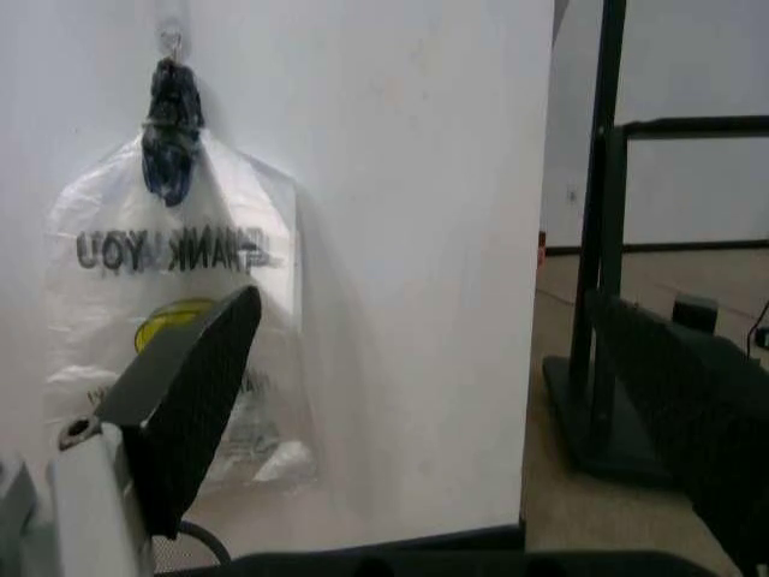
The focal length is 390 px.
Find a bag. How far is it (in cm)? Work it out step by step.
Position in the image: (148, 247)
Edges: (46, 283), (298, 267)
Size in pixels = sqrt((298 - 46)**2 + (283 - 267)**2) = 253 px
Real size ~ 30.7 cm
Distance = focal length * real size / size in pixels = 390 * 30.7 / 253 = 47.3 cm
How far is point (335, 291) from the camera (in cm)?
56.6
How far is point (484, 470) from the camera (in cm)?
65.3
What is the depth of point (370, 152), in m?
0.54
